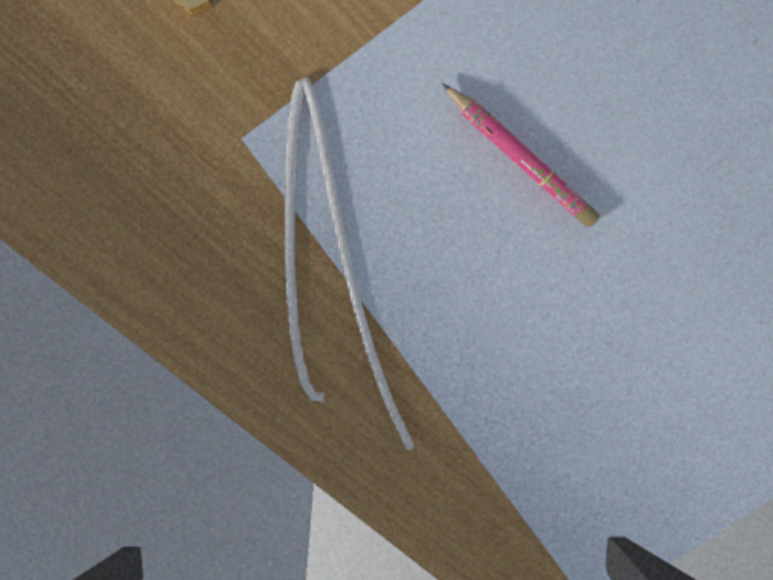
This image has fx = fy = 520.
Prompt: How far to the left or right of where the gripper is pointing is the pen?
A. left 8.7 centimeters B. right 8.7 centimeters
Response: B

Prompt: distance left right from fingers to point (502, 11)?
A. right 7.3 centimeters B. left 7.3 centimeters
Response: A

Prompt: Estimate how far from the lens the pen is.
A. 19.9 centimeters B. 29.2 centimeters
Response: B

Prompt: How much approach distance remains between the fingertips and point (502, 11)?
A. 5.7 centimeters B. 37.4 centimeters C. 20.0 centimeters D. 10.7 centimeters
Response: C

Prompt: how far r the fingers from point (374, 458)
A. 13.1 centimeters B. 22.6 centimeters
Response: B

